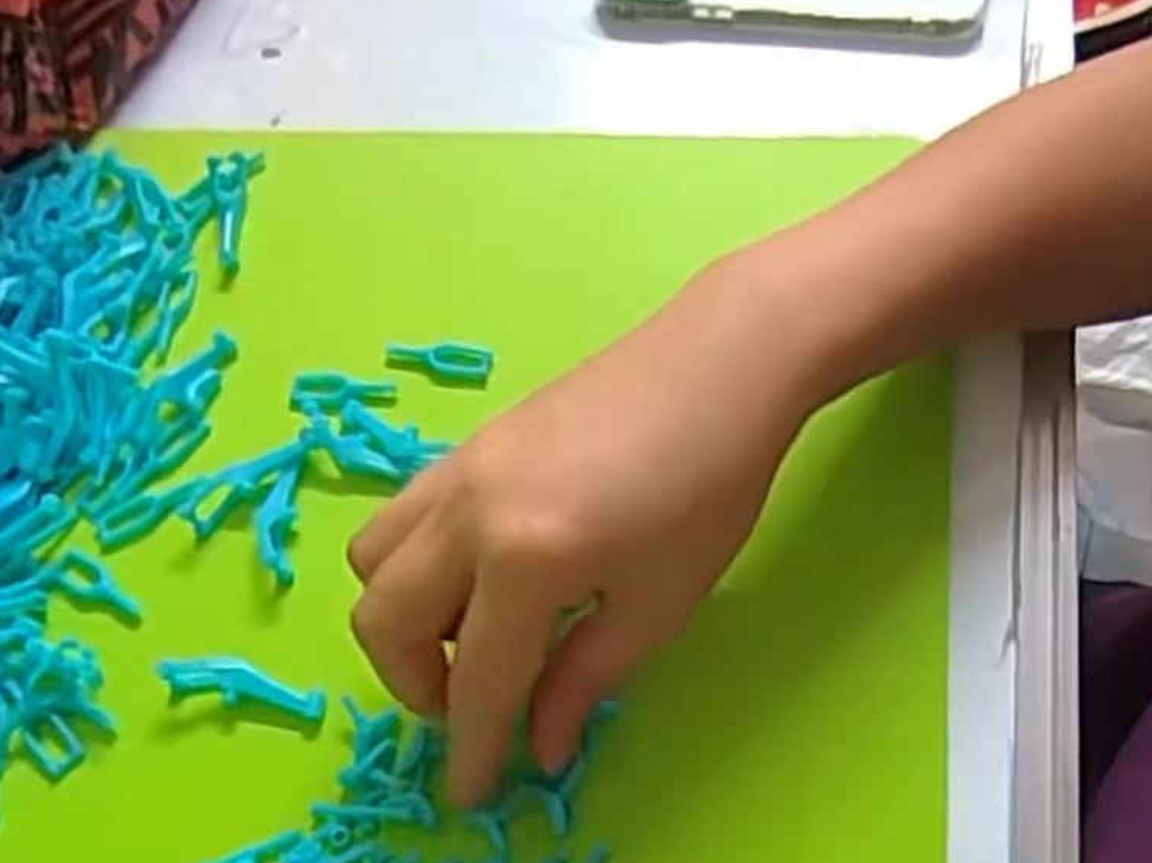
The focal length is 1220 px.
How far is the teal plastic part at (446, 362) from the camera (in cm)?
43.4
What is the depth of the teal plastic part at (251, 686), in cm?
36.8
